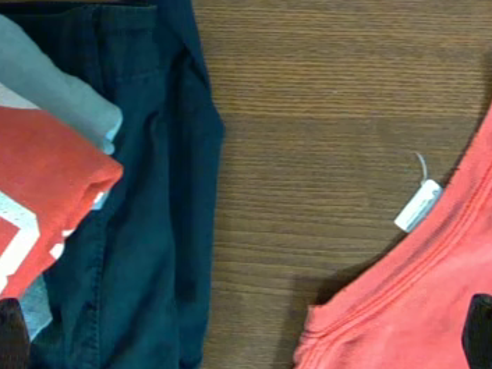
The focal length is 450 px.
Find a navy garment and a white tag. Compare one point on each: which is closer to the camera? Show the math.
Navy garment: pixel (116, 352), depth ≈ 22.7 cm
White tag: pixel (425, 197), depth ≈ 26.1 cm
Compare the depths: 22.7 < 26.1
Closer to the camera: navy garment
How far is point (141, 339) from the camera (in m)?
0.23
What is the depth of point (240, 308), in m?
0.27
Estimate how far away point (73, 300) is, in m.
0.23
